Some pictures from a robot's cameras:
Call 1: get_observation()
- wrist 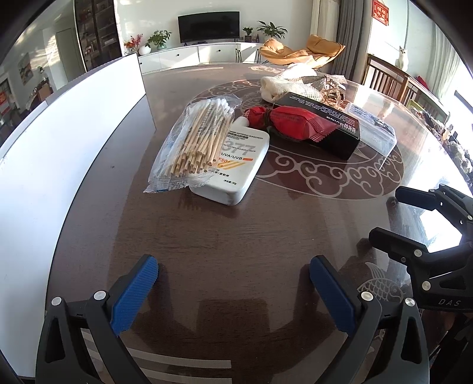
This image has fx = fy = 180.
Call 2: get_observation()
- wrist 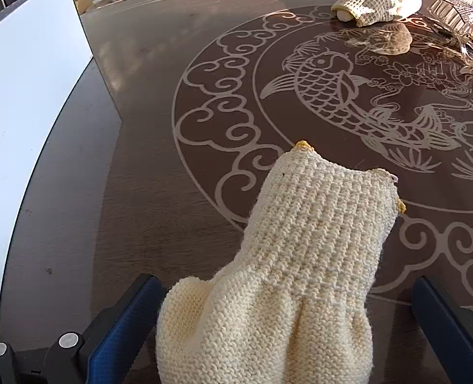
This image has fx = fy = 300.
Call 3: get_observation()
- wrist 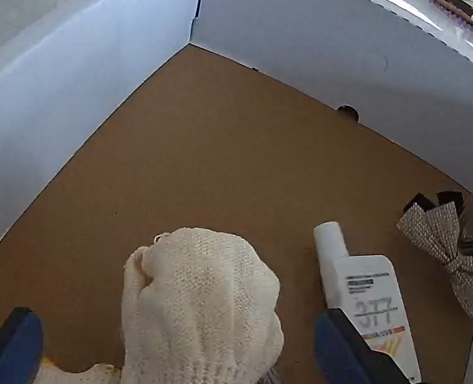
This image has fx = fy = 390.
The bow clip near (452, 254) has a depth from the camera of 7.8 inches.
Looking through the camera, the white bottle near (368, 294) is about 7.0 inches away.
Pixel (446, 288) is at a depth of 8.5 inches.
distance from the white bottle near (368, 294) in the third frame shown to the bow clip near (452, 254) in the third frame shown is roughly 2.6 inches
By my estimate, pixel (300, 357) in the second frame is 2.5 inches from the camera.
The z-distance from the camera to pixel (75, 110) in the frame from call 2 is 8.1 inches.
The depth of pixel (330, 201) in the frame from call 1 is 5.4 inches.
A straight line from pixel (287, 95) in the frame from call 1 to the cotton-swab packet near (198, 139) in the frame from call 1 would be 5.1 inches long.
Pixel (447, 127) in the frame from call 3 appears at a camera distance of 9.5 inches.
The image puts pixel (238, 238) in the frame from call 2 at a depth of 4.9 inches.
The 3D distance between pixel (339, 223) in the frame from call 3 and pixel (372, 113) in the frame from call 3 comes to 3.7 inches.
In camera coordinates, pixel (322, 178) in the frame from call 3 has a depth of 9.4 inches.
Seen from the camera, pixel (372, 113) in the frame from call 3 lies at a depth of 10.4 inches.
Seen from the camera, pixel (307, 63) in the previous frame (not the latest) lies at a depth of 7.7 inches.
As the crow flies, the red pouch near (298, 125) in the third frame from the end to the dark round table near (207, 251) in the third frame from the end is 4.9 inches.
